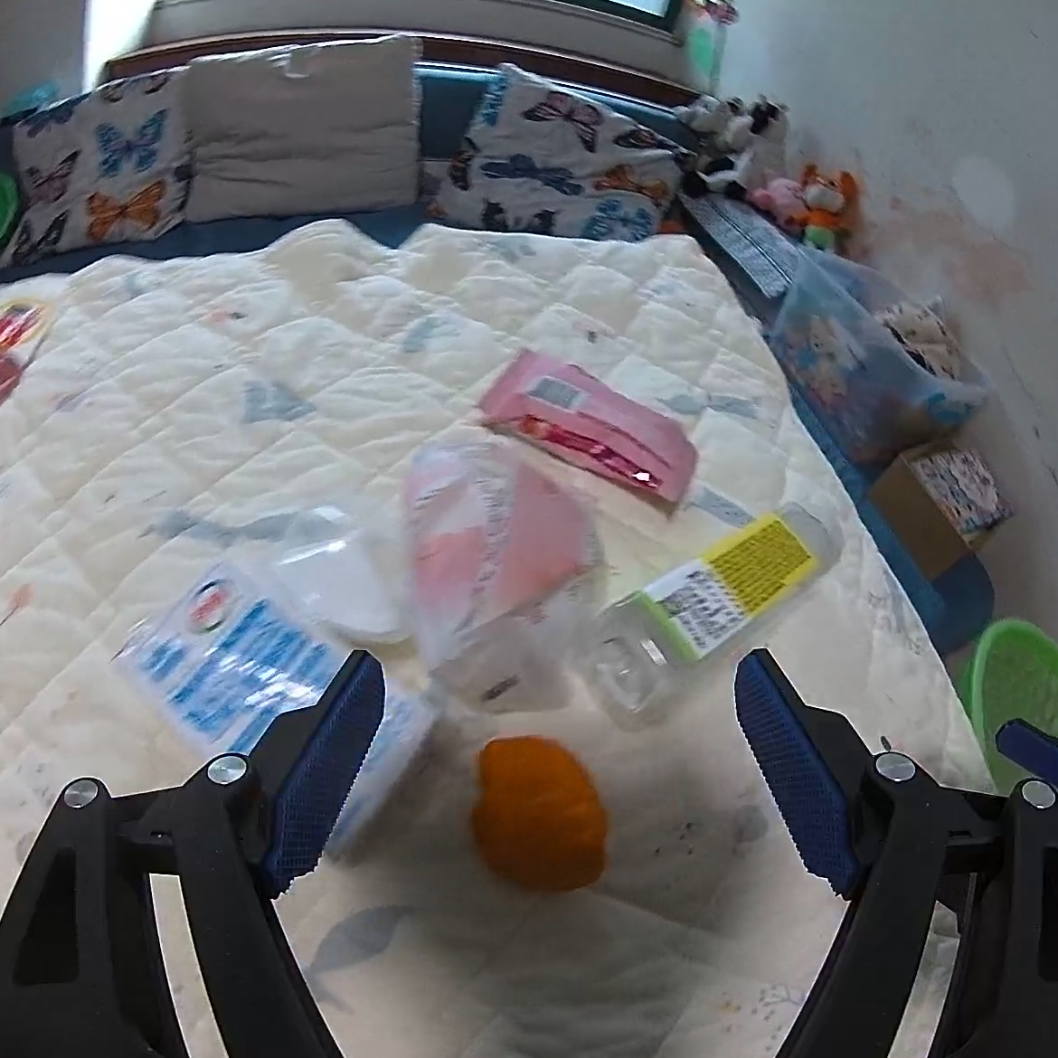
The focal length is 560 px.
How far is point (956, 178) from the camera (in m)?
0.823
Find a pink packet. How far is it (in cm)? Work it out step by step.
Position in the image: (544, 401)
Opposite edges: (496, 380), (694, 468)
Apparent span = sqrt((694 - 496)**2 + (468 - 380)**2) = 217 px
Actual span ~ 12.6 cm
Depth = focal length * actual span / apparent span = 560 * 12.6 / 217 = 32.5 cm
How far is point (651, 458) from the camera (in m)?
0.302
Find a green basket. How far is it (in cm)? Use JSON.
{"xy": [1016, 674], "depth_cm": 42.6}
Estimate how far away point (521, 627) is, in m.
0.209
